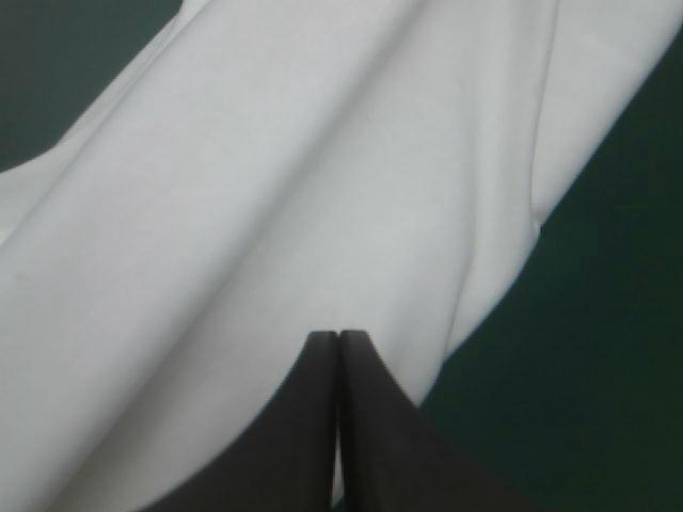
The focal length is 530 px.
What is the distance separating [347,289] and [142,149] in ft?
0.250

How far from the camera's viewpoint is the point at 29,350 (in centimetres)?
14.0

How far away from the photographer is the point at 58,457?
140 mm

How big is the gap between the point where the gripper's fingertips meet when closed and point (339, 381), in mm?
23

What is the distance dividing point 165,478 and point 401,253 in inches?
3.92

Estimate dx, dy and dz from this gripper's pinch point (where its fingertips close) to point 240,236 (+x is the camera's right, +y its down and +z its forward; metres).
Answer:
(-0.031, -0.030, 0.039)

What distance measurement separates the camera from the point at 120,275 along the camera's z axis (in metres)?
0.147

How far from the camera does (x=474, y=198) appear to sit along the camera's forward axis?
0.190 m

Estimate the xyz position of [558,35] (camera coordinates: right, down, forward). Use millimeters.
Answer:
(86, -75, 206)

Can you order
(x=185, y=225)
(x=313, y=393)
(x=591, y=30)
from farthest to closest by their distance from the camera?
(x=591, y=30) → (x=185, y=225) → (x=313, y=393)

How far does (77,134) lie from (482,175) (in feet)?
0.440

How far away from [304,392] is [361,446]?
0.018 meters

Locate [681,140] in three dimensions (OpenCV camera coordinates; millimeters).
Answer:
(137, -36, 213)

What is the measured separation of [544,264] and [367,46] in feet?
0.333

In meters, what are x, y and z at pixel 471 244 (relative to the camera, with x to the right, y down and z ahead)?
(0.048, 0.005, 0.188)

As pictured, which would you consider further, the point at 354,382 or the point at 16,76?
the point at 16,76

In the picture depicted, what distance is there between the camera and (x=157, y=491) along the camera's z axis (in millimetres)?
154

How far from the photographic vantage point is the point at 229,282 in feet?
0.542

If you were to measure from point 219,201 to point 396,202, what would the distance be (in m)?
0.061

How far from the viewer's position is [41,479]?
0.139m

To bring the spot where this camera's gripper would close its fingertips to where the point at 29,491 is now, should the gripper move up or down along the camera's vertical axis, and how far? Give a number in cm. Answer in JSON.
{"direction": "down", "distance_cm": 3.7}

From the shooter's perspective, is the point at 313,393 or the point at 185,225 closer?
the point at 313,393

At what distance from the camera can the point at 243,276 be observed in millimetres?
167

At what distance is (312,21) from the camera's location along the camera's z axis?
6.61 inches

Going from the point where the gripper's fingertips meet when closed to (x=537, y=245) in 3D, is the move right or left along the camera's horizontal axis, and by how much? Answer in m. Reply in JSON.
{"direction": "right", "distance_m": 0.073}

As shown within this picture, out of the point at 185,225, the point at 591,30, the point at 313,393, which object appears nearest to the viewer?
the point at 313,393

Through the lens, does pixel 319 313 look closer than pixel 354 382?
No
